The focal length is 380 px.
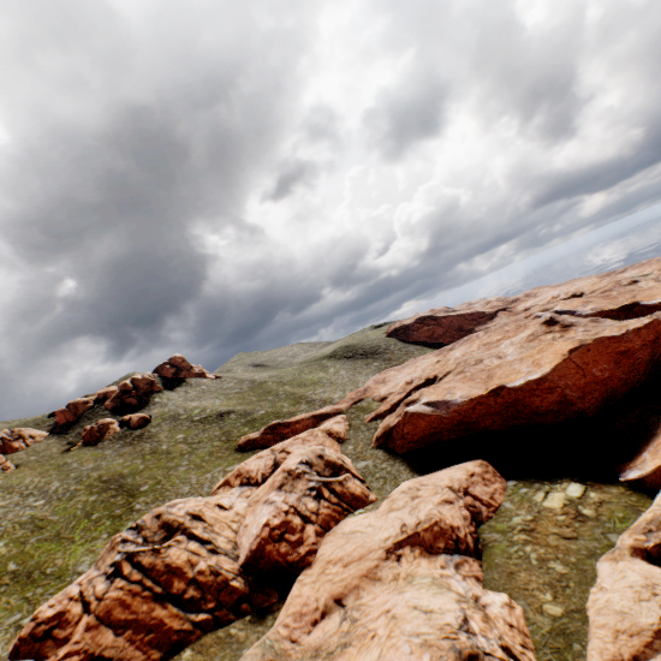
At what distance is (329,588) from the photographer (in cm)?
2910

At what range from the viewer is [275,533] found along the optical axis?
3399cm

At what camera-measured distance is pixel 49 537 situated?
4419 centimetres

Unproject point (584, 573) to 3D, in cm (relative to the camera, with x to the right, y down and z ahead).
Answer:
(1815, 1752, 2786)

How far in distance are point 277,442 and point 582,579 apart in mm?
40824

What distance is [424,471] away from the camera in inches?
1737

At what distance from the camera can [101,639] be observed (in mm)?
27275

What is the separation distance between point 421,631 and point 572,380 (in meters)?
34.2

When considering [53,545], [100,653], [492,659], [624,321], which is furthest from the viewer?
[624,321]

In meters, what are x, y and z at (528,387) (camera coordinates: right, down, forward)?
(22.23, 6.59, 43.92)

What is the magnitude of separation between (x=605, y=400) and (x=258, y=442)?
46.3 meters

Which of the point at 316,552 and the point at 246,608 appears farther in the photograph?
the point at 316,552

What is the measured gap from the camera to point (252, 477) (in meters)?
47.0

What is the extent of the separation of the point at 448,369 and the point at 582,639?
36.3 metres

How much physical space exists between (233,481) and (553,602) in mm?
34292

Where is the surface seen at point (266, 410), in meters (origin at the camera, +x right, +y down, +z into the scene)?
(-11.98, 15.00, 70.63)

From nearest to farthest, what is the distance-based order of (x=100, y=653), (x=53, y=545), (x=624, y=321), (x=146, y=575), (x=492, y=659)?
1. (x=492, y=659)
2. (x=100, y=653)
3. (x=146, y=575)
4. (x=53, y=545)
5. (x=624, y=321)

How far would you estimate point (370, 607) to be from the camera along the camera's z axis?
26.1 meters

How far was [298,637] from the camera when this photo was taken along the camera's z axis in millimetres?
27083

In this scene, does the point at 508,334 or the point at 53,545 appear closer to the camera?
the point at 53,545

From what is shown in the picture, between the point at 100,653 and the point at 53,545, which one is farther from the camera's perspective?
the point at 53,545

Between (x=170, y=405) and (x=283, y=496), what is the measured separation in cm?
4886

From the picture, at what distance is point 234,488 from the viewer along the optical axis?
46056 mm
